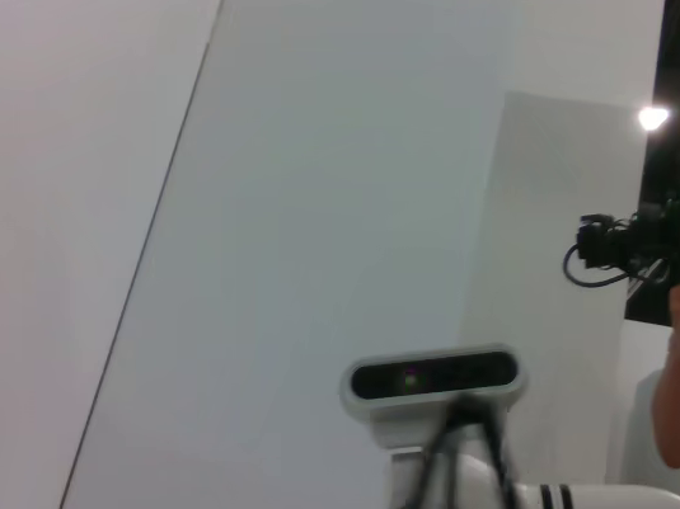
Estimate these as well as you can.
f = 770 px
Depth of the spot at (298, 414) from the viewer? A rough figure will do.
83 centimeters.
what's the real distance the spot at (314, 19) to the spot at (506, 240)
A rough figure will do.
88 centimeters.
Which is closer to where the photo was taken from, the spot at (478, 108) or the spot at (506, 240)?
The spot at (478, 108).
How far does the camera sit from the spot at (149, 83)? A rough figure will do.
83 centimeters.
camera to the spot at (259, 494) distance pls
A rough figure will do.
81 centimeters.
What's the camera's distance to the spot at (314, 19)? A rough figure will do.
96 centimeters.
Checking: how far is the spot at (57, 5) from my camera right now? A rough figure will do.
66 centimeters.
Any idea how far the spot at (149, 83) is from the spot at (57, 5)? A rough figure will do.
17 centimeters.
